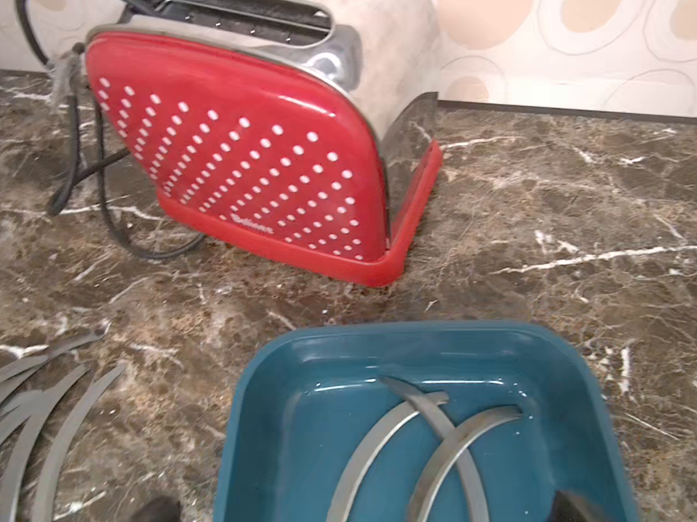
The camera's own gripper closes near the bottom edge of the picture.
The distance from the fingertips to the tray near <312, 397> is 239 mm.
